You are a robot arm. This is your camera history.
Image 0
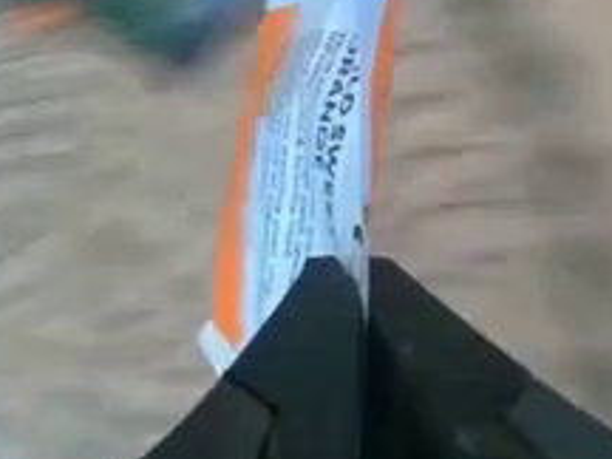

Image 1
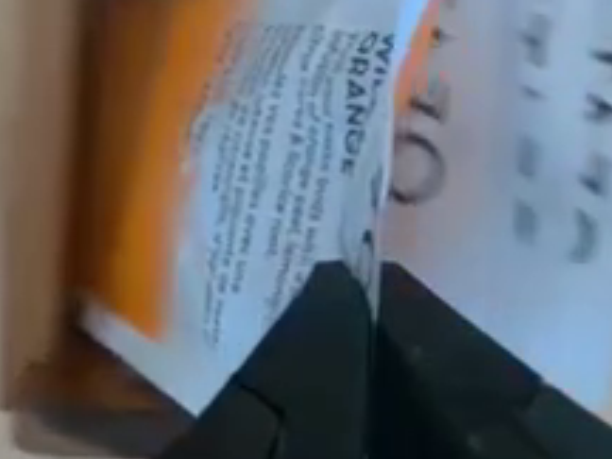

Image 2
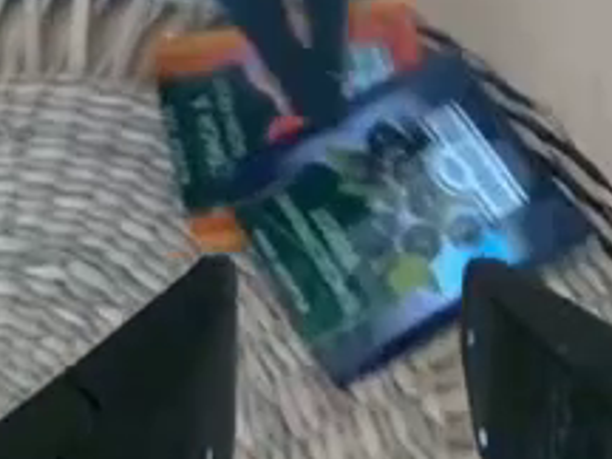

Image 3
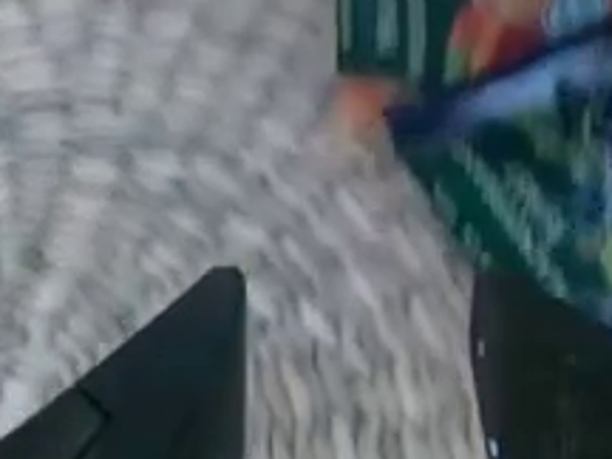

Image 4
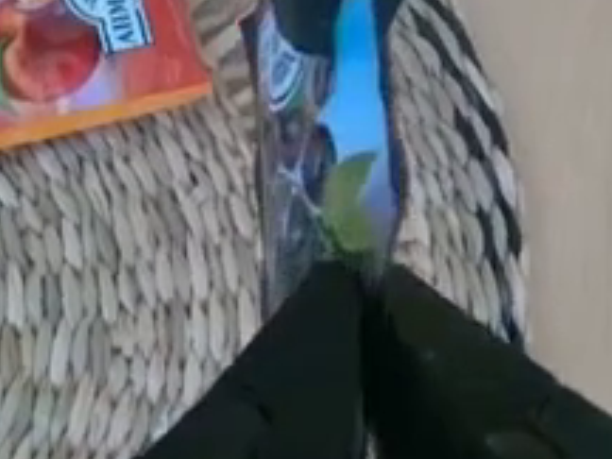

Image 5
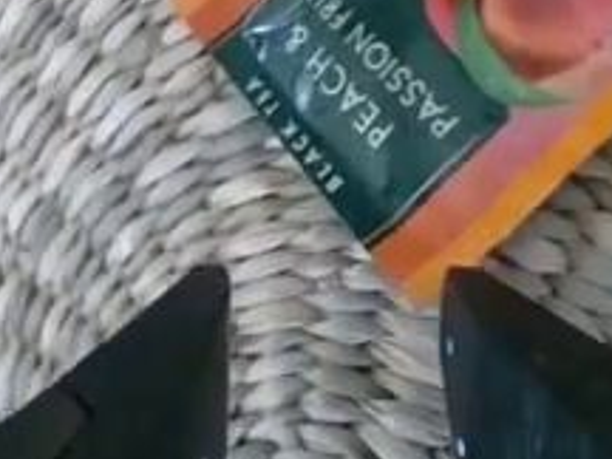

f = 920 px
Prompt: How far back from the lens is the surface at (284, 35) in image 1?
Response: Approx. 12.6 cm

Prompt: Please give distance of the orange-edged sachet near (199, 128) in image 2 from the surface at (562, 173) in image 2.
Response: Approx. 9.7 cm

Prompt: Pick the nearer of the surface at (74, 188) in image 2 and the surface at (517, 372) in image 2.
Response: The surface at (517, 372) in image 2

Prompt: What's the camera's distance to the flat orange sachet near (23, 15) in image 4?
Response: Approx. 21.2 cm

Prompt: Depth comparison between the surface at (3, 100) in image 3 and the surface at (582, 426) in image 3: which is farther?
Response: The surface at (3, 100) in image 3

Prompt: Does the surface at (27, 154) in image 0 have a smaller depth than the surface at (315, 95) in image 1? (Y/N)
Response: N

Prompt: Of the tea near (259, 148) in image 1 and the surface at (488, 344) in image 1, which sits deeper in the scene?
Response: The tea near (259, 148) in image 1

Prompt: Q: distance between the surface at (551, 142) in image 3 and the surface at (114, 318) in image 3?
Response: Approx. 9.7 cm

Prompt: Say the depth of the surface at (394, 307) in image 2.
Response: Approx. 22.6 cm

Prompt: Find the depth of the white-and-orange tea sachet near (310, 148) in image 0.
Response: Approx. 11.6 cm

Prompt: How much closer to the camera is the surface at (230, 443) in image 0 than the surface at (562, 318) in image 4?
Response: 16.8 cm

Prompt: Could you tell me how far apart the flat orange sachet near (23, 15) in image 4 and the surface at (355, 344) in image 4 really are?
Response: Approx. 15.7 cm

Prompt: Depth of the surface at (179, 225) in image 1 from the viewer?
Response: Approx. 13.3 cm

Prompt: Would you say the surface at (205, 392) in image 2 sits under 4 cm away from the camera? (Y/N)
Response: N

